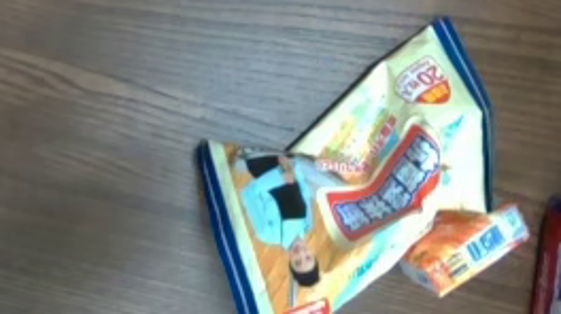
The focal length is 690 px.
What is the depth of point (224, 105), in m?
0.459
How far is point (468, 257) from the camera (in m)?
0.428
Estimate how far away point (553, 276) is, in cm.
46.8
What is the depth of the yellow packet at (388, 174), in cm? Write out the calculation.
Real size: about 19.8 cm
Edge pixels: (223, 262), (492, 120)
Apparent size = sqrt((492 - 223)^2 + (262 - 120)^2) = 304 px
Distance = focal length * real size / apparent size = 690 * 19.8 / 304 = 44.9 cm
